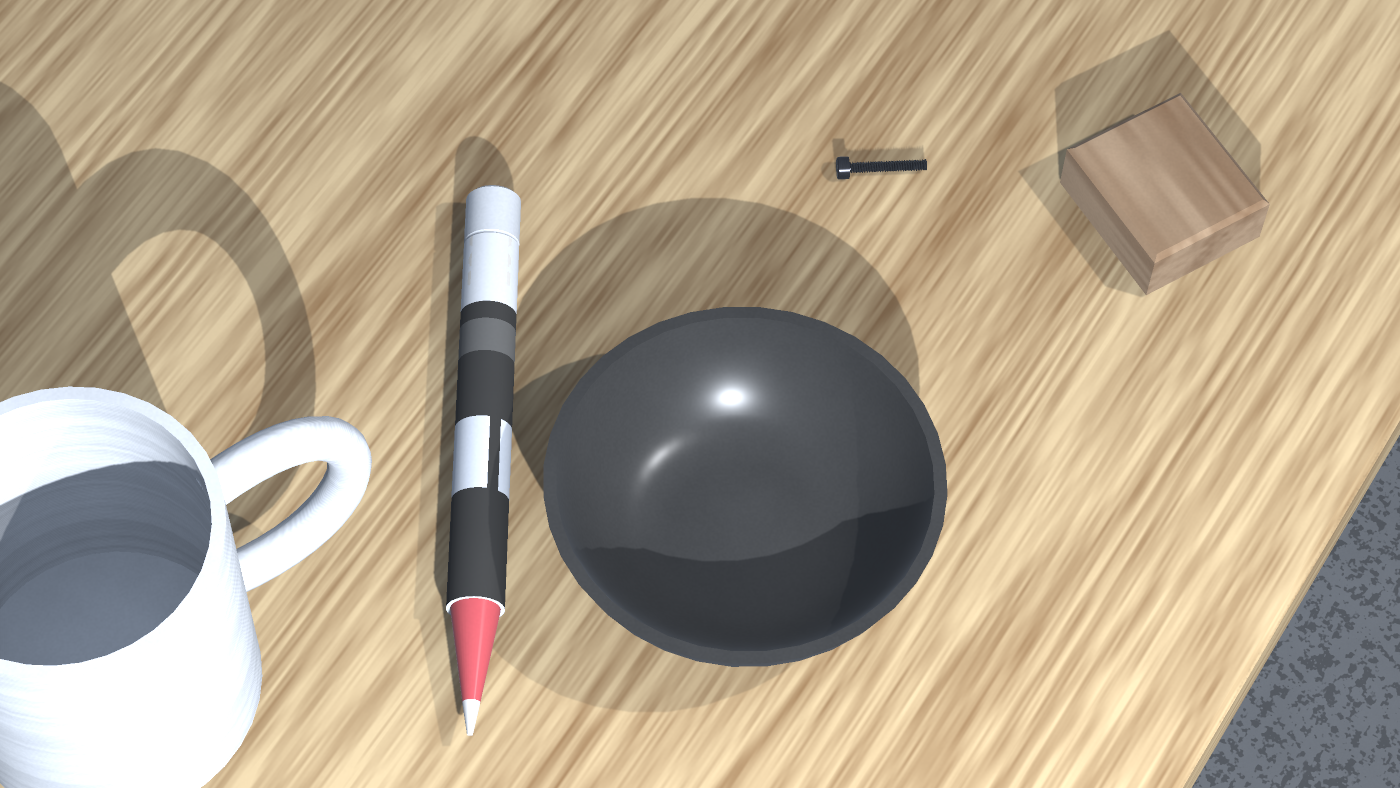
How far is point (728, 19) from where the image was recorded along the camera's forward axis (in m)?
0.836

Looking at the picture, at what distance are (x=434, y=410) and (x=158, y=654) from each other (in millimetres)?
131

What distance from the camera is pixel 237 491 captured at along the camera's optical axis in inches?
27.31

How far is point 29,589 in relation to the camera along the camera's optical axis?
74.7cm

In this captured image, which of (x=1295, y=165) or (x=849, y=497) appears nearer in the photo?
(x=849, y=497)

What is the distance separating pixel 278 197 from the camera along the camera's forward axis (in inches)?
31.73

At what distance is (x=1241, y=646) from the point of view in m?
0.750

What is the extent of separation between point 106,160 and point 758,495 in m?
0.189

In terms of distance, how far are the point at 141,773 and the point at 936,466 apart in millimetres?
191

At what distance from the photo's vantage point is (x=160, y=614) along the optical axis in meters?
0.744

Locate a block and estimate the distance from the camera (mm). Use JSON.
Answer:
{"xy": [1163, 193], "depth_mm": 790}

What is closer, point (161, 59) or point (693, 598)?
point (693, 598)

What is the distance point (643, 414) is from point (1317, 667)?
74.2 centimetres

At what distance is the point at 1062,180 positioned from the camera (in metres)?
0.809

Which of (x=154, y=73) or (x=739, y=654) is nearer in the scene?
(x=739, y=654)

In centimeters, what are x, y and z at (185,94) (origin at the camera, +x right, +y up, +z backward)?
(-13.1, 7.6, -82.1)

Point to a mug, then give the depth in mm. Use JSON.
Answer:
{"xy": [124, 567], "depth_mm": 750}

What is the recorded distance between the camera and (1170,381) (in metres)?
0.784

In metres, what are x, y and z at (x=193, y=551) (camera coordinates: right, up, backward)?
(-0.116, -0.036, -0.738)
